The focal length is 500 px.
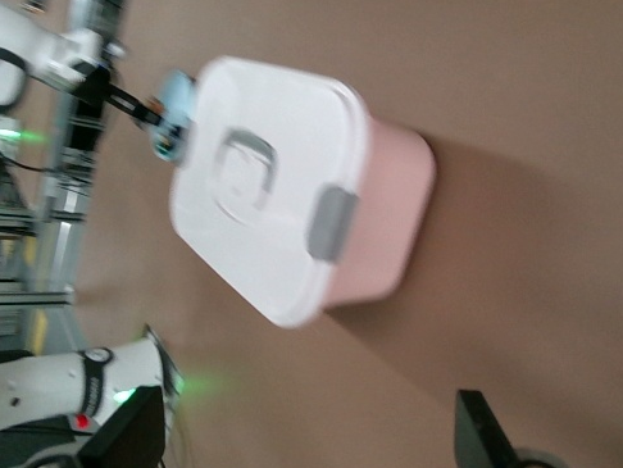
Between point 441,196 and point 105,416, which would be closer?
point 441,196

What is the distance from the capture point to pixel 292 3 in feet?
2.492

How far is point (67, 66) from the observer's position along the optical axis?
2.821ft

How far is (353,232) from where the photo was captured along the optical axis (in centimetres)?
45.5

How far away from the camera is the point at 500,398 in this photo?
45.7 cm

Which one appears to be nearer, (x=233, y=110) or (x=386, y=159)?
(x=386, y=159)

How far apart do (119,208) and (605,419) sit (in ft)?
3.903

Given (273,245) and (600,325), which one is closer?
(600,325)

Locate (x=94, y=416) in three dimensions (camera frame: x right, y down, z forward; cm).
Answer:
(-39.8, 33.4, 94.5)

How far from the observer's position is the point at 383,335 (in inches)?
22.61

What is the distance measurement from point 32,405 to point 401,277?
678mm

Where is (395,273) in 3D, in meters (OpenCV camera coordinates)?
(0.090, 0.042, 0.527)

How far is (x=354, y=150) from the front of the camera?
0.410 meters

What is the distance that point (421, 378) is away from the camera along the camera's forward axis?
0.530m

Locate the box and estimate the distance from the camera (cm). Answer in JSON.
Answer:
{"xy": [285, 185], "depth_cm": 47.7}

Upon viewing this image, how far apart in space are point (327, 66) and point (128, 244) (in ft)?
2.491

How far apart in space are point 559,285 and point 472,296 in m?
0.089

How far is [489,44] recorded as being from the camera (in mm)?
487
